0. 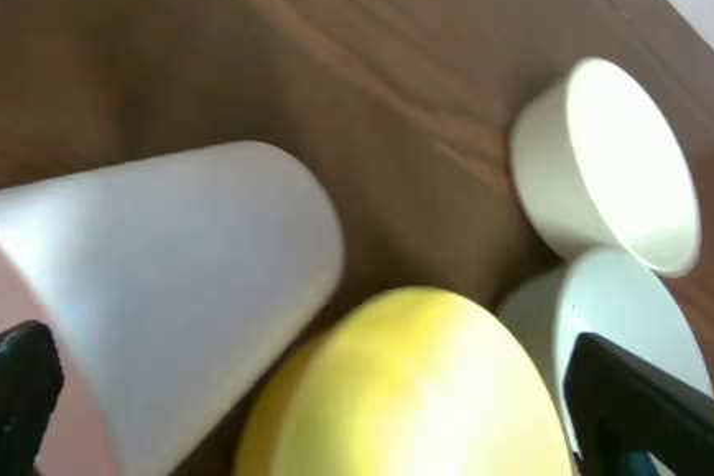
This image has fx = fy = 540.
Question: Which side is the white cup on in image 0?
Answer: right

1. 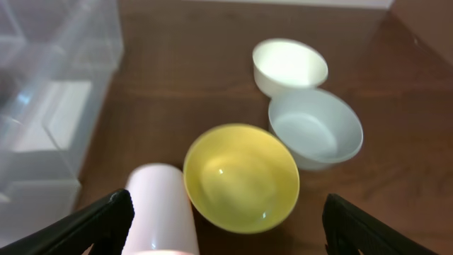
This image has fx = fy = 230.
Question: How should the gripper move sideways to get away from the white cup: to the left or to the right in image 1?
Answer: left

